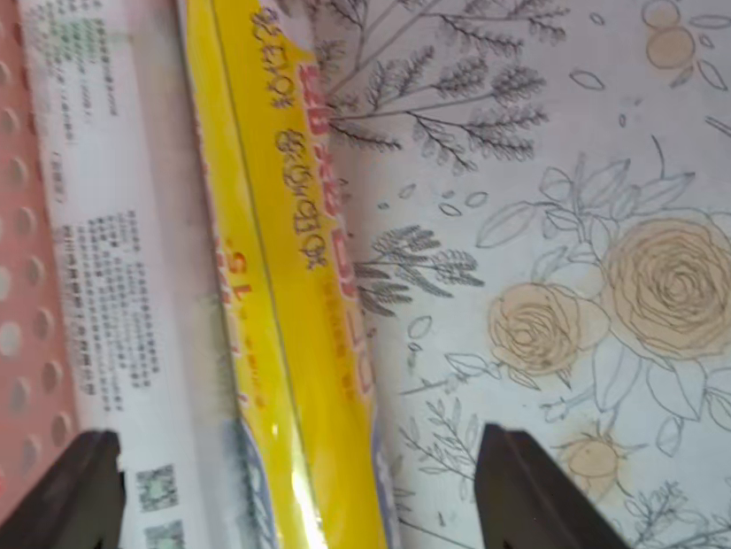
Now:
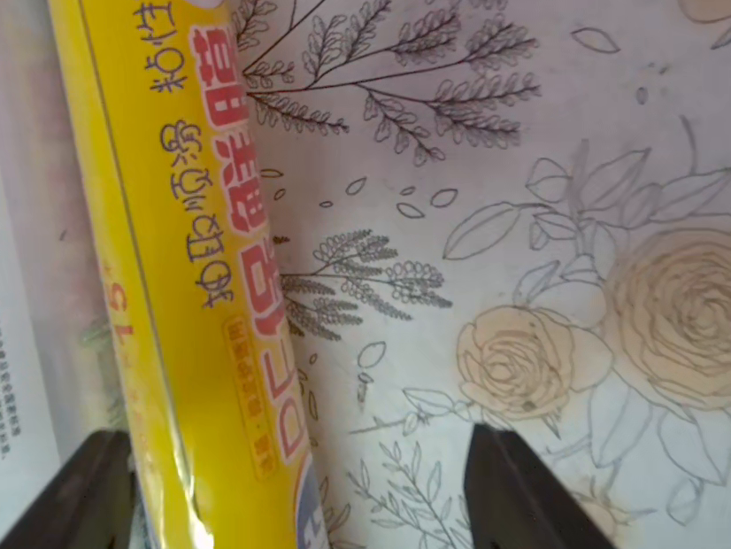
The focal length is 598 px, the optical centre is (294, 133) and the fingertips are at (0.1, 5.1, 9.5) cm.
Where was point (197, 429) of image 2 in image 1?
[299, 365]
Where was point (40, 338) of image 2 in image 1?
[171, 299]
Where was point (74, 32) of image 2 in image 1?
[213, 63]
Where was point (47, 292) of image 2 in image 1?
[175, 265]
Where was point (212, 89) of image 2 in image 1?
[311, 108]
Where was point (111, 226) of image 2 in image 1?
[234, 209]
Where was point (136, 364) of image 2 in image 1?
[252, 315]
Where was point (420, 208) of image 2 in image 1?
[458, 207]
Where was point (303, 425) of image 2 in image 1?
[372, 377]
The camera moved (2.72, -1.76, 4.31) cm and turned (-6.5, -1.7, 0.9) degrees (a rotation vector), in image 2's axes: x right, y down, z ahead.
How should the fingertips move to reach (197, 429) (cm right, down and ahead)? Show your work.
In image 1: (299, 365)
Lens distortion: small
Without the rotation = (299, 365) rotated by (6.5, 1.7, -0.9) degrees = (319, 290)
Shift in y = 290 − 429 = -139 px
Pixels from centre = 290 − 133 = 157 px
Depth = (focal length × move down − pixels from centre × move ahead) ÷ shift = (598 × (-1.76) − 157 × 4.31) ÷ (-139) = (-1052.48 − 676.67) ÷ (-139) = -1729.15 ÷ (-139) = 12.4 cm
Right of the camera ≈ -2.0 cm
Down from the camera ≈ 5.7 cm
Offset = (right, down, depth) − fingertips = (-2.0, 5.7, 12.4) − (0.1, 5.1, 9.5) = (-2.1, 0.6, 2.9) cm
Between the fingers? no
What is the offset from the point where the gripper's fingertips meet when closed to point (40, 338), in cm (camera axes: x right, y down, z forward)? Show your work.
In image 1: (171, 299)
Lens distortion: small
Without the rotation = (171, 299) rotated by (6.5, 1.7, -0.9) degrees = (194, 229)
Shift in x = 194 − 40 = 154 px
Pixels from centre = 194 − 294 = -100 px
Depth = (focal length × move right − pixels from centre × move ahead) ÷ shift = (598 × 2.72 − (-100) × 4.31) ÷ 154 = (1626.56 − (-431)) ÷ 154 = 2057.56 ÷ 154 = 13.4 cm
Right of the camera ≈ -5.7 cm
Down from the camera ≈ 4.3 cm
Offset = (right, down, depth) − fingertips = (-5.7, 4.3, 13.4) − (0.1, 5.1, 9.5) = (-5.8, -0.8, 3.9) cm
Between the fingers? no
